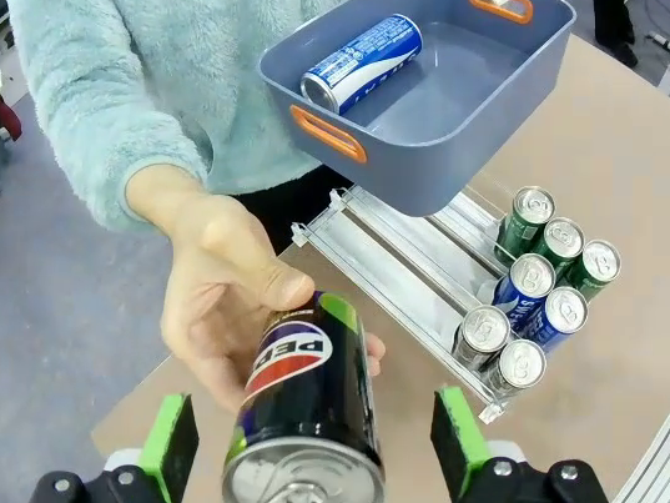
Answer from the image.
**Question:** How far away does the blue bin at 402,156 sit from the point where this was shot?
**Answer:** Around 31.2 cm.

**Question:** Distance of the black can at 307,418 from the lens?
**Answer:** Around 11.7 cm.

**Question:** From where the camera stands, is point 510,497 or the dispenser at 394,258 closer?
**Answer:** The closer one is point 510,497.

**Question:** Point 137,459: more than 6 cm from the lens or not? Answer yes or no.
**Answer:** yes

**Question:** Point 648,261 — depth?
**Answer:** That's 58.5 cm.

